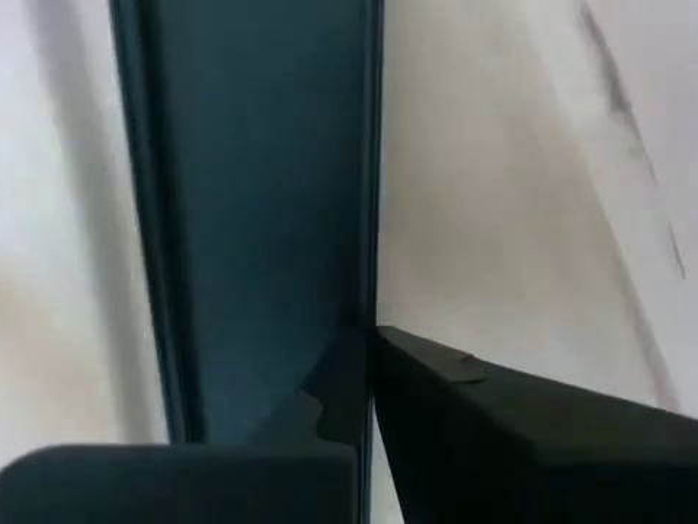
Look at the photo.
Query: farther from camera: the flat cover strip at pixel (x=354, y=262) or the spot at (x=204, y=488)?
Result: the flat cover strip at pixel (x=354, y=262)
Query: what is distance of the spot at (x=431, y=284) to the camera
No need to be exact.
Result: 12 cm
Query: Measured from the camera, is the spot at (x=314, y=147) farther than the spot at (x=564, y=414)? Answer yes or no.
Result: yes
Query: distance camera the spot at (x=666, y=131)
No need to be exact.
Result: 11 cm
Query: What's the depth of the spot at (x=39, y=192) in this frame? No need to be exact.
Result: 11 cm
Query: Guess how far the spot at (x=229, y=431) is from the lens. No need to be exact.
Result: 13 cm
